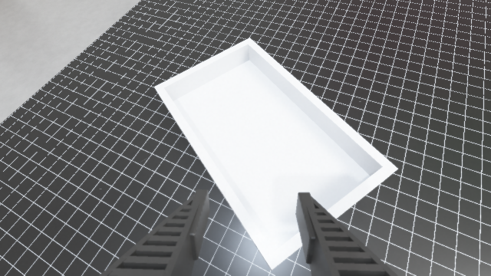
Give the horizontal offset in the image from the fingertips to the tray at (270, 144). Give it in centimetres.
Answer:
right by 1.4
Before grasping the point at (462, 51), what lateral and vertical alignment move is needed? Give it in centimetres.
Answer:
right by 20.8; up by 7.0
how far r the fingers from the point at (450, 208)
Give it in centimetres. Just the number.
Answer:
14.3
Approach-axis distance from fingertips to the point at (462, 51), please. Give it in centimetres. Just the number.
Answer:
15.3
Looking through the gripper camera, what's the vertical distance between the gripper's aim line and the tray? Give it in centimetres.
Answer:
up by 0.2
